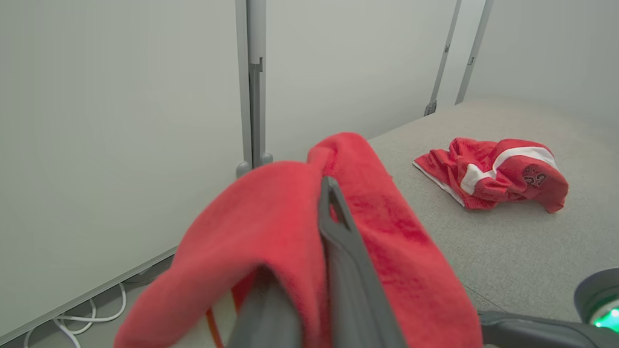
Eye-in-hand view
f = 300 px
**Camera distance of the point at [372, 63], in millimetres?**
approx. 985 mm

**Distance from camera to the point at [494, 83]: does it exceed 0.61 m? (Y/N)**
Y

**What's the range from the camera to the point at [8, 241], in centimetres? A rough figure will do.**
approx. 48 cm

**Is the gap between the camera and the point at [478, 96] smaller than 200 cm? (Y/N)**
Y

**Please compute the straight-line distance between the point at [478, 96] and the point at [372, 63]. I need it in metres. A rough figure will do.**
approx. 0.60 m

